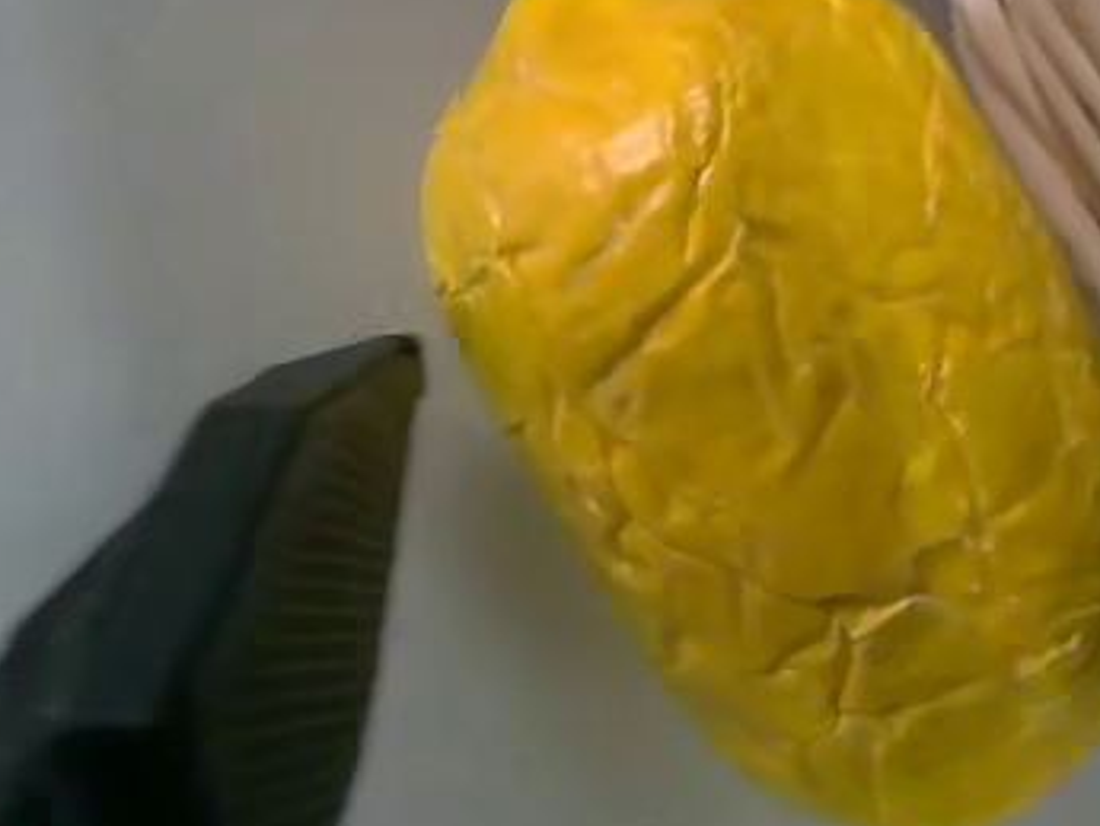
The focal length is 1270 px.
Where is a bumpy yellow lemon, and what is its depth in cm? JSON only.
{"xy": [766, 310], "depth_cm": 8.5}
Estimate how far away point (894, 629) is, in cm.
8.9
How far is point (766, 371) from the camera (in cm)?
8.5
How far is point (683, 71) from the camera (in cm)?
8.5
